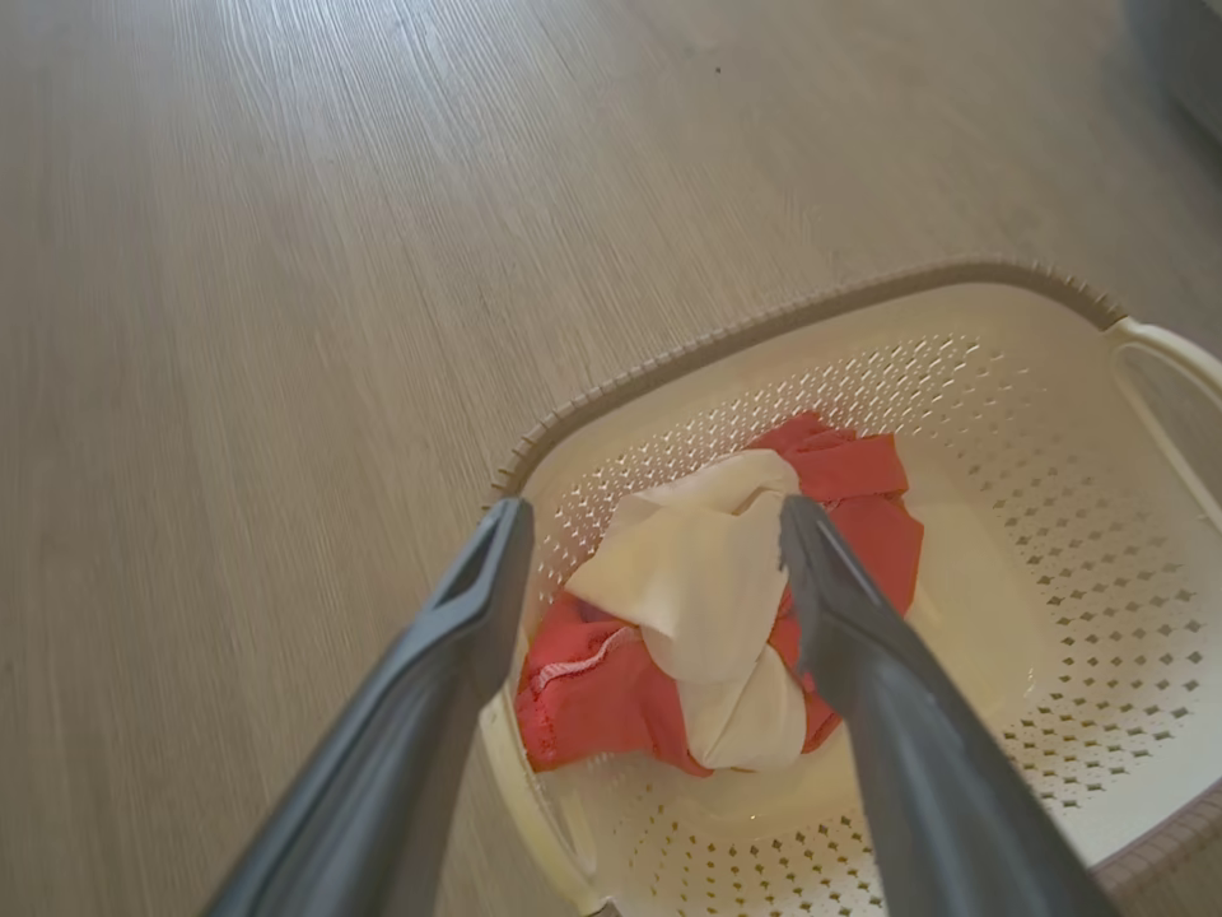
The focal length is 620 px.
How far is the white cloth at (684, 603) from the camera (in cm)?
28.9
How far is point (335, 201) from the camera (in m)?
0.507
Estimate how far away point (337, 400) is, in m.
0.443
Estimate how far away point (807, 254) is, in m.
0.466
